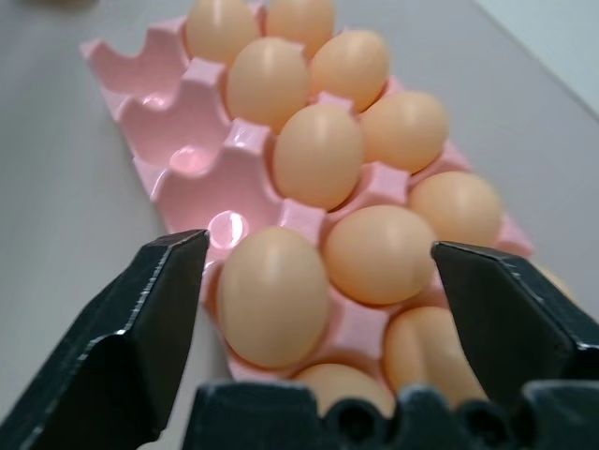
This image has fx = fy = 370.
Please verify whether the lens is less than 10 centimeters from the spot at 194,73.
No.
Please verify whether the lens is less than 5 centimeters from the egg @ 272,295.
No.
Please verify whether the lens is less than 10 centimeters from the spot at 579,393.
Yes.
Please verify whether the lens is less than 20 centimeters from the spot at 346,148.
Yes.
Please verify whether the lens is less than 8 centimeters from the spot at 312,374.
No.
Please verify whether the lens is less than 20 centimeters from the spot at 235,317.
Yes.
